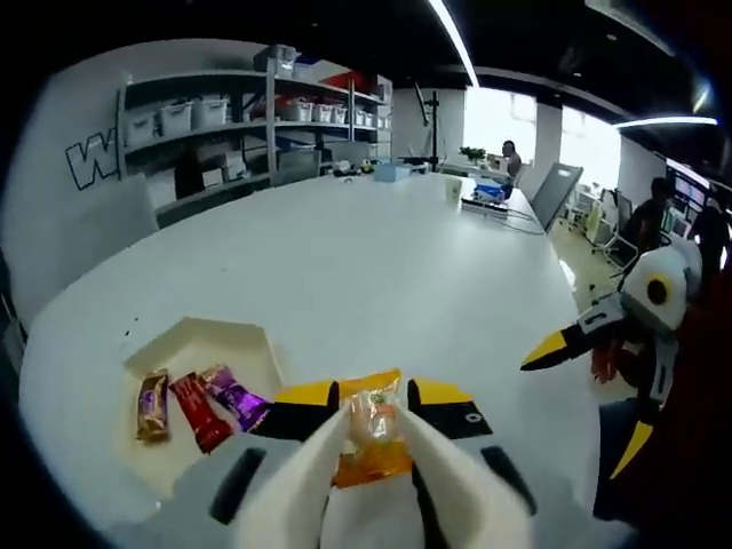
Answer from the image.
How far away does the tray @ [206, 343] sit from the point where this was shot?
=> About 22.5 cm.
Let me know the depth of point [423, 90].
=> About 432.4 cm.
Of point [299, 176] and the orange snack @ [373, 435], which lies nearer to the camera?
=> The orange snack @ [373, 435].
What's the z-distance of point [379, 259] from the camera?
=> About 43.0 cm.
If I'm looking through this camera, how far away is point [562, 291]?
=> About 33.9 cm.
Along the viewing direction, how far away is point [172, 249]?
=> About 47.7 cm.
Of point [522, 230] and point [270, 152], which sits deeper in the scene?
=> Point [270, 152].
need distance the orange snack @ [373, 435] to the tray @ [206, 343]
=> About 22.5 cm.
